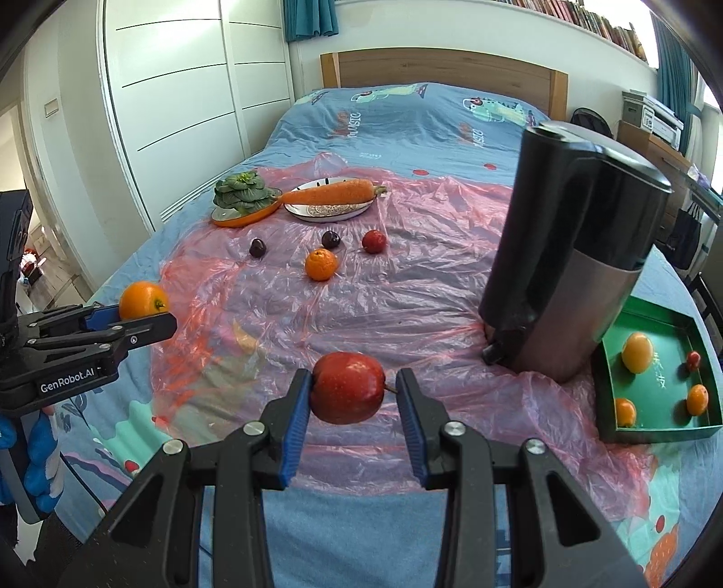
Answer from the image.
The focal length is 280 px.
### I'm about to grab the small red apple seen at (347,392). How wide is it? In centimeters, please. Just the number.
2.7

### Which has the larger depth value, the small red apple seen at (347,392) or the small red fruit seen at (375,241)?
small red fruit

